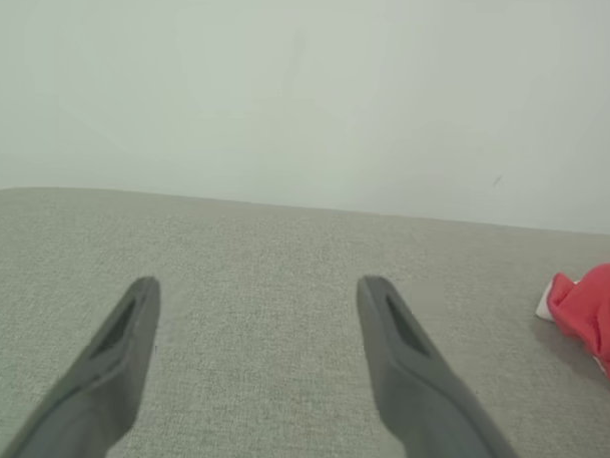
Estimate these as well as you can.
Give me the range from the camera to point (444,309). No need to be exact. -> Roughly 33 cm.
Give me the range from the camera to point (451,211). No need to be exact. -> Roughly 67 cm.
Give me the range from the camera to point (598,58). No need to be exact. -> Roughly 61 cm.
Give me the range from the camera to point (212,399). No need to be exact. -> Roughly 24 cm.
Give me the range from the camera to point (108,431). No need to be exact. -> Roughly 8 cm.
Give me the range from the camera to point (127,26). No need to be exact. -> Roughly 57 cm.
